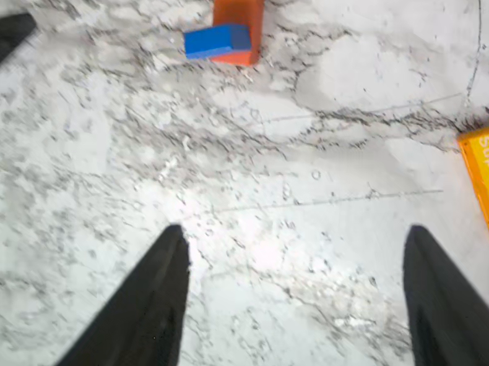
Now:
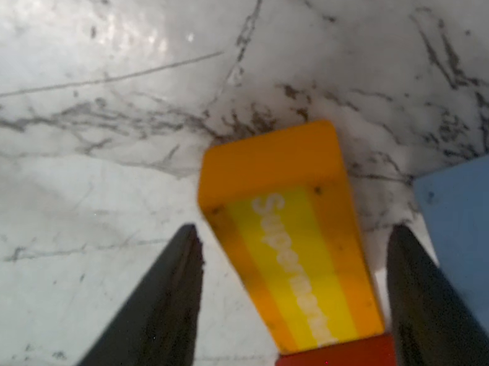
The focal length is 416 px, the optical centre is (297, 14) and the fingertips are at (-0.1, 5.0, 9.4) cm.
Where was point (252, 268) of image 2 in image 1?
[481, 183]
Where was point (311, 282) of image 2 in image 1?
out of view
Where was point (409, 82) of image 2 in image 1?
out of view
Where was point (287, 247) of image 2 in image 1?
out of view
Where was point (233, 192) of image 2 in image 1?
[471, 138]
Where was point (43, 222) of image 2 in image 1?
[386, 175]
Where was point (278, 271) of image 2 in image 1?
out of view
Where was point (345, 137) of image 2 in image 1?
out of view
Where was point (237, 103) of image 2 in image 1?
[467, 115]
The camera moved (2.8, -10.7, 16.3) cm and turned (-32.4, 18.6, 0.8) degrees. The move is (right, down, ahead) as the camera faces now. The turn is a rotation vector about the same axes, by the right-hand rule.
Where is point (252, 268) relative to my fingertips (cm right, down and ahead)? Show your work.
In image 1: (481, 183)
Lens distortion: small
With the camera's turn undone = (481, 183) rotated by (32.4, -18.6, -0.8) degrees = (327, -68)
Parallax in y = -68 − 268 = -336 px
Pixels from centre = -68 − 14 = -82 px
Depth = (focal length × move down − pixels from centre × move ahead) ÷ parallax = (416 × (-10.7) − (-82) × 16.3) ÷ (-336) = (-4451.2 − (-1336.6)) ÷ (-336) = -3114.6 ÷ (-336) = 9.3 cm
Right of the camera ≈ -1.0 cm
Down from the camera ≈ 5.3 cm
From the fingertips = (right, down, depth) − fingertips = (-1.0, 5.3, 9.3) − (-0.1, 5.0, 9.4) = (-0.9, 0.3, -0.1) cm
Would closing now pinch that exact spot? yes
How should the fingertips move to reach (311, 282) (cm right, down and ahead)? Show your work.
In image 1: out of view, so can't triangulate
Depth by eye ≈ 9.0 cm
Right of the camera ≈ 0.3 cm
Down from the camera ≈ 5.5 cm
From the fingertips = (right, down, depth) − fingertips = (0.3, 5.5, 9.0) − (-0.1, 5.0, 9.4) = (0.4, 0.5, -0.4) cm
Would closing now pinch that exact spot? yes
